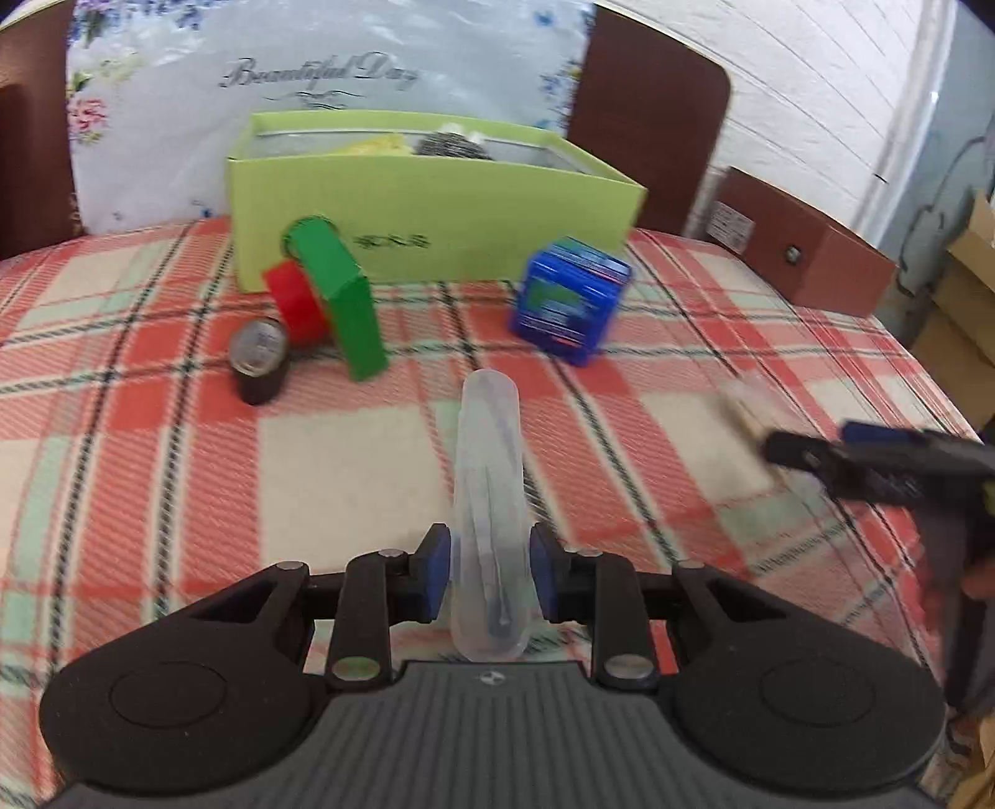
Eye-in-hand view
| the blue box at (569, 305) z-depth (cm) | 24.7 |
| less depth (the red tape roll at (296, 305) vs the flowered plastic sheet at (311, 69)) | red tape roll |
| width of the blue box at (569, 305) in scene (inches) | 2.2 |
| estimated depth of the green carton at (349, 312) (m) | 0.190 |
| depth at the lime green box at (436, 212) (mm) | 259 |
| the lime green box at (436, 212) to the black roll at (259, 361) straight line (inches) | 5.5 |
